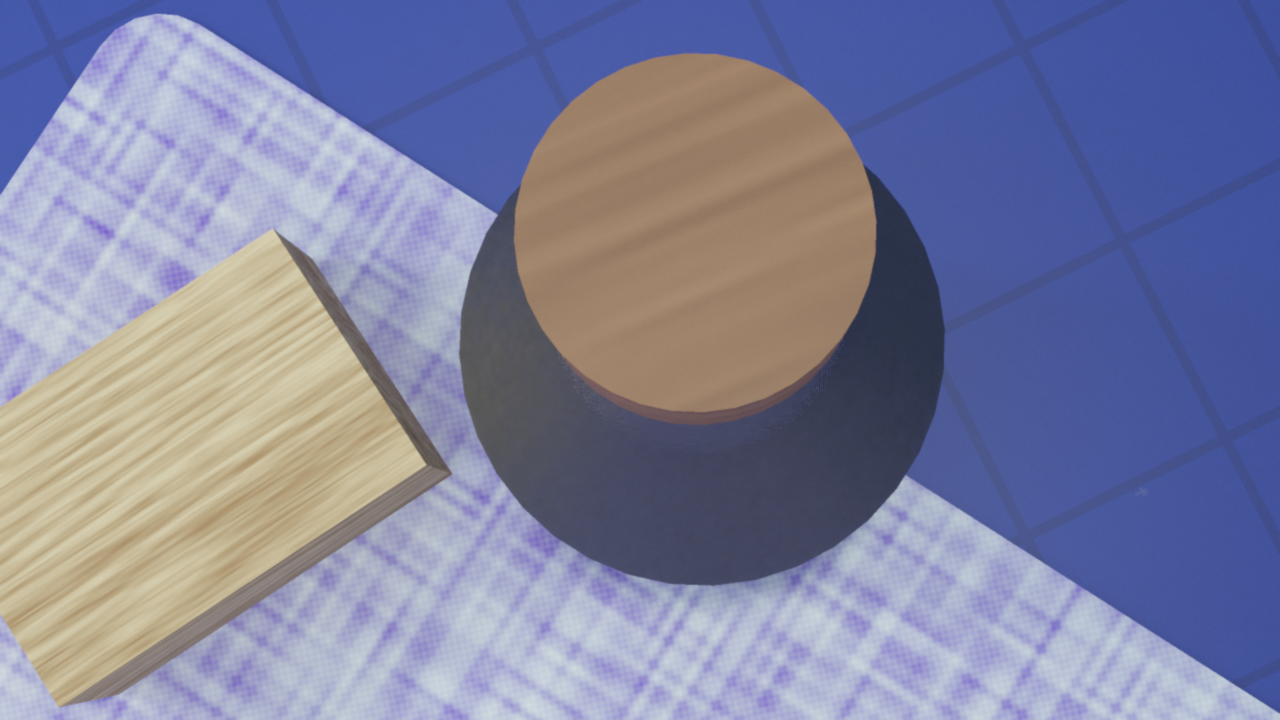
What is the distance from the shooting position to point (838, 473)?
0.260m

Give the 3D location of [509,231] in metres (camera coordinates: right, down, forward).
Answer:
(-0.016, -0.015, 0.271)

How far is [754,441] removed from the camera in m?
0.236

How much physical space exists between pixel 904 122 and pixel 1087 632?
9.9 cm

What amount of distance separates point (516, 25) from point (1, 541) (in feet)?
0.438

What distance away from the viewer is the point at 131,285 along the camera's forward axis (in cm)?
42.4

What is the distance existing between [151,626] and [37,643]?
19mm

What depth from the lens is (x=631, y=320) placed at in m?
0.188

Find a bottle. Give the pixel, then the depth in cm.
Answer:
(701,325), 18.8 cm

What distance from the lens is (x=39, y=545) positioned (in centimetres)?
38.2

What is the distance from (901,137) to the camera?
423 millimetres

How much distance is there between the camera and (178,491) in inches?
15.02

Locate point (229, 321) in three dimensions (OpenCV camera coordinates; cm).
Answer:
(-6.9, -0.6, 38.4)

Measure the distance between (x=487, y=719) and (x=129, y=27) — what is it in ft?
0.478

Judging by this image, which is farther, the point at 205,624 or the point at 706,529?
the point at 205,624

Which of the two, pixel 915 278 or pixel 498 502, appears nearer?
pixel 915 278

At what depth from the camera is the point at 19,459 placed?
383mm

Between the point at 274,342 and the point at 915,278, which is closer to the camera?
the point at 915,278
